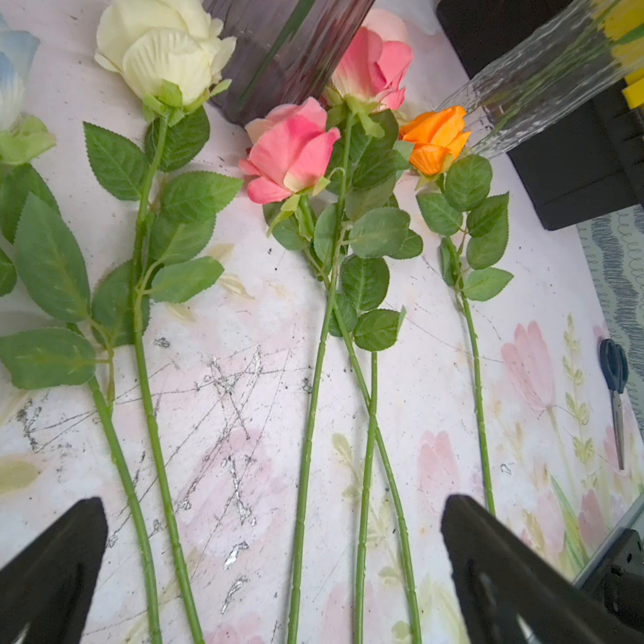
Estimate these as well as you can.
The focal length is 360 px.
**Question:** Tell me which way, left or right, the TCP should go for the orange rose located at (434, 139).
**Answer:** right

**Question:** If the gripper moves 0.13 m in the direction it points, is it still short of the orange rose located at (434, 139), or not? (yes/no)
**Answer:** yes

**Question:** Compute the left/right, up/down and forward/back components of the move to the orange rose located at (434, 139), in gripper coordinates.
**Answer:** 0.155 m to the right, then 0.071 m up, then 0.322 m forward

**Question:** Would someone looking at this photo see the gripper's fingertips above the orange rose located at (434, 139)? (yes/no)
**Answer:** no

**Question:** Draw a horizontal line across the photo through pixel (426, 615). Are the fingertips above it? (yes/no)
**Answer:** yes

